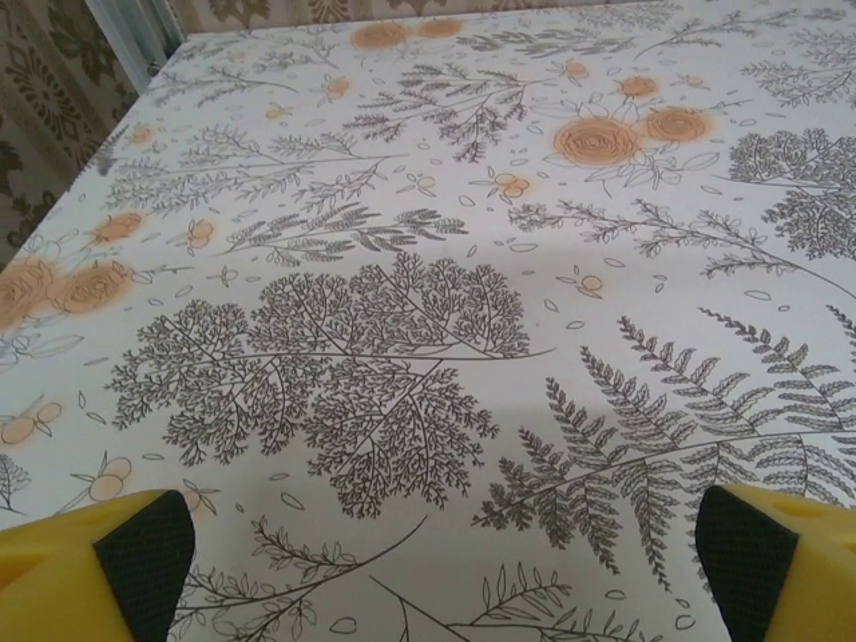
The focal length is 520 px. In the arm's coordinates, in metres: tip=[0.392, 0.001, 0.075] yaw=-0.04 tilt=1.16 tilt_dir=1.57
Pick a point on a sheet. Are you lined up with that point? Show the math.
Sheet: at (444, 297)
Going straight down, the gripper lands at: (461, 593)
Error right in the image ~ -0.002 m
Error up in the image ~ 0.105 m
Image right, in the arm's axes = (cos(yaw), sin(yaw)) = (cos(-0.04), sin(-0.04)) = (0.999, -0.040)
Image up, in the arm's axes = (-sin(yaw), cos(yaw)) = (0.040, 0.999)
Move = error right * image right + error up * image up = -0.002 * (0.999, -0.040) + 0.105 * (0.040, 0.999) = (0.002, 0.105) m
Goal = tip + move = (0.392, 0.001) + (0.002, 0.105) = (0.394, 0.106) m
Length of the move = sqrt(0.002**2 + 0.105**2) = 0.105 m
Lined up (within 0.02 m)? 0.105 >= 0.02, so no
